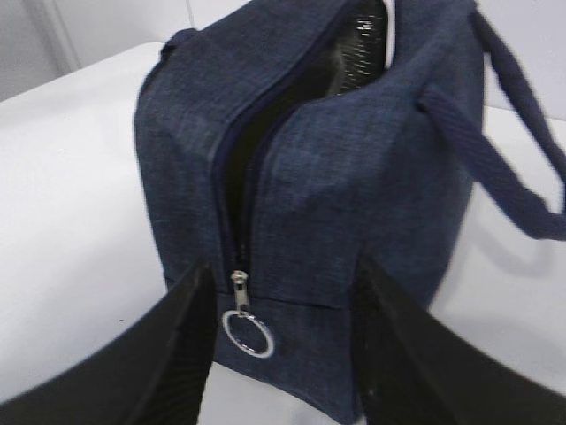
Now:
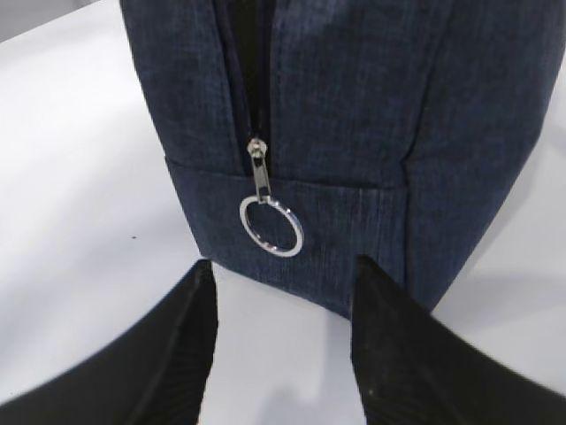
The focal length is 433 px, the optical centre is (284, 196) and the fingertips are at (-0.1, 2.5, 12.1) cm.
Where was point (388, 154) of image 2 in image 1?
[337, 288]
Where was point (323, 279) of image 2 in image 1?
[288, 373]
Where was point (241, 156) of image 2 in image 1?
[226, 281]
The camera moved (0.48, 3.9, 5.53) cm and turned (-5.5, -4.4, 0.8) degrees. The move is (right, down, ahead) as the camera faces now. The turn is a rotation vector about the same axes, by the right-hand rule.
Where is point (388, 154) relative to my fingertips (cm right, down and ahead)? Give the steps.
Same point in image 1: (337, 288)
Lens distortion: small
With the camera's turn undone = (337, 288) rotated by (5.5, 4.4, -0.8) degrees = (371, 245)
Shift in y = 245 - 154 = 91 px
Pixels from centre = 245 - 196 = 49 px
Depth = (focal length * move down - pixels from centre * move ahead) / shift = (433 * 3.9 - 49 * 5.53) / 91 = (1688.7 - 270.97) / 91 = 1417.73 / 91 = 15.6 cm
Right of the camera = (x - centre x) * depth / focal length = (388 - 284) * 15.6 / 433 = 3.7 cm
Down from the camera = (y - centre y) * depth / focal length = (154 - 196) * 15.6 / 433 = -1.5 cm
From the fingertips = (right, down, depth) - fingertips = (3.7, -1.5, 15.6) - (-0.1, 2.5, 12.1) = (3.8, -4.0, 3.5) cm
Between the fingers? no
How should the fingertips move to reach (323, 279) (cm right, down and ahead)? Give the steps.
Same point in image 1: (288, 373)
Lens distortion: small
With the camera's turn undone = (288, 373) rotated by (5.5, 4.4, -0.8) degrees = (323, 326)
Shift in y = 326 - 279 = 47 px
Pixels from centre = 326 - 196 = 130 px
Depth = (focal length * move down - pixels from centre * move ahead) / shift = (433 * 3.9 - 130 * 5.53) / 47 = (1688.7 - 718.9) / 47 = 969.8 / 47 = 20.6 cm
Right of the camera = (x - centre x) * depth / focal length = (323 - 284) * 20.6 / 433 = 1.9 cm
Down from the camera = (y - centre y) * depth / focal length = (279 - 196) * 20.6 / 433 = 3.9 cm
From the fingertips = (right, down, depth) - fingertips = (1.9, 3.9, 20.6) - (-0.1, 2.5, 12.1) = (2.0, 1.4, 8.5) cm
Between the fingers? no
